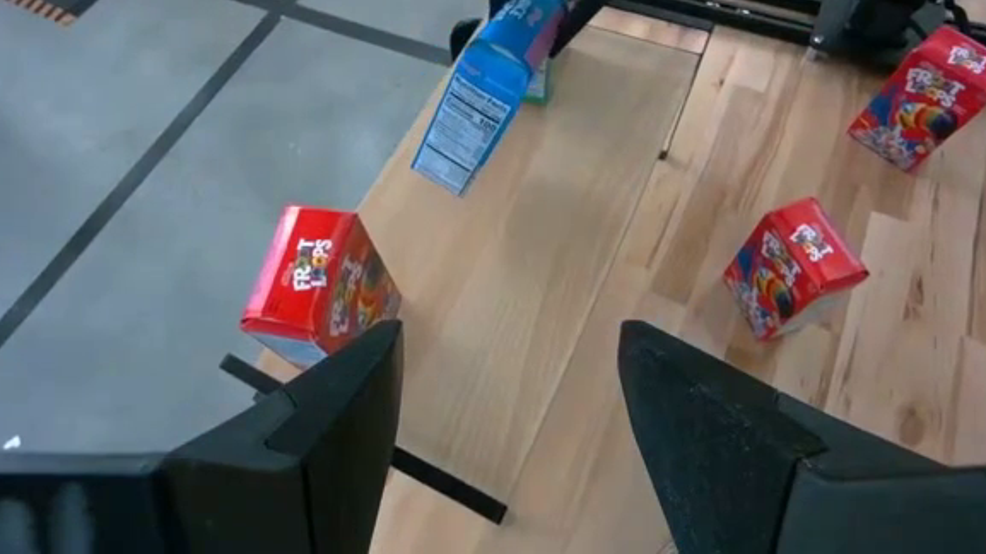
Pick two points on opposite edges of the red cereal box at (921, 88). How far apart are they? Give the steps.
Physical size ~ 7.7 cm
Edges: (901, 65), (957, 129)
Size in the image = sqrt((957 - 901)**2 + (129 - 65)**2) = 85 px
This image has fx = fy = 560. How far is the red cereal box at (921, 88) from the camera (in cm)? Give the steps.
Distance = focal length * physical size / size in the image = 560 * 7.7 / 85 = 50.7 cm
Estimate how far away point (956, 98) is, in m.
0.485
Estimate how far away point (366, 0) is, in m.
2.085
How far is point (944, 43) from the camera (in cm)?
48.0
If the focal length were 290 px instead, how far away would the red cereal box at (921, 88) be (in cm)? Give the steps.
Distance = focal length * physical size / size in the image = 290 * 7.7 / 85 = 26.3 cm
